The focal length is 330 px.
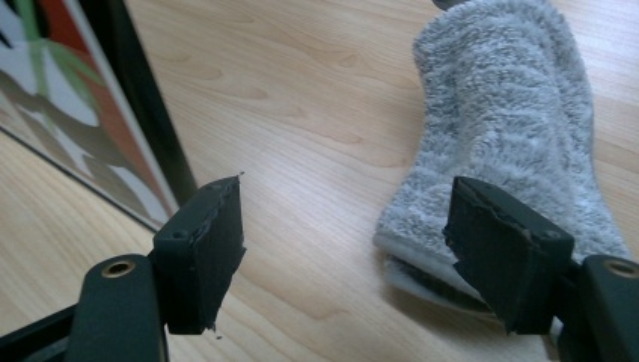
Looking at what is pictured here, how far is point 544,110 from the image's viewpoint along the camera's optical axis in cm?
13.2

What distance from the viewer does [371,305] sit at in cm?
17.4

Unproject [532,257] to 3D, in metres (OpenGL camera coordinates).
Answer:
(0.043, -0.015, -0.065)

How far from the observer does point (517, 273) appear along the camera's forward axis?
6.9cm

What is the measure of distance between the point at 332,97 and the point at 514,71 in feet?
0.410

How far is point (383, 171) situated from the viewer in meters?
0.206

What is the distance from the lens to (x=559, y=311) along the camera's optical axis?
2.60 inches

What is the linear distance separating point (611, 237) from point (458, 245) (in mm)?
86

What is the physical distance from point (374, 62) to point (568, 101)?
0.422ft

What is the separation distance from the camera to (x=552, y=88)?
0.139 meters

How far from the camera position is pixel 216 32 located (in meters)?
0.295

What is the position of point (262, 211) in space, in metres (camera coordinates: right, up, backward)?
(-0.035, -0.020, -0.208)

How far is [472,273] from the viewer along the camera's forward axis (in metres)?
0.086

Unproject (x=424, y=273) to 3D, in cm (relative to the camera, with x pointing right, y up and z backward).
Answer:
(4.7, -4.2, -14.7)

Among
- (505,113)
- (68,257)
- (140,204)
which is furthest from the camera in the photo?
(68,257)

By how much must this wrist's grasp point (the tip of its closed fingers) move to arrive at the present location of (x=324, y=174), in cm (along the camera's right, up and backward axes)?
(-0.5, 1.1, -10.0)

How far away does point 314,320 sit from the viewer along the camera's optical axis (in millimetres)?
175

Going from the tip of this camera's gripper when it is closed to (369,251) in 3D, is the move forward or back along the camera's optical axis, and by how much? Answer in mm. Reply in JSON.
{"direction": "forward", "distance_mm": 74}

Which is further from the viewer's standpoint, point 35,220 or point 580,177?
point 35,220

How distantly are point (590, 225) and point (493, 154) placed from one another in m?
0.049

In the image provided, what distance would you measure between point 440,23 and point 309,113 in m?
0.103

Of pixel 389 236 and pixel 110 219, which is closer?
pixel 389 236

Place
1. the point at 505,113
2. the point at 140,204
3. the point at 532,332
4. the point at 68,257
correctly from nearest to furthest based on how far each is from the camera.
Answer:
the point at 532,332, the point at 505,113, the point at 140,204, the point at 68,257

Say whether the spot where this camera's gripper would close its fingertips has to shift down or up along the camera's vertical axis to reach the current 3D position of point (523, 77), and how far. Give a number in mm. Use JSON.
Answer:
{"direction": "up", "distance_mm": 50}

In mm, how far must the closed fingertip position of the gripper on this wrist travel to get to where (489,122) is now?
75

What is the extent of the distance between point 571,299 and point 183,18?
355 mm
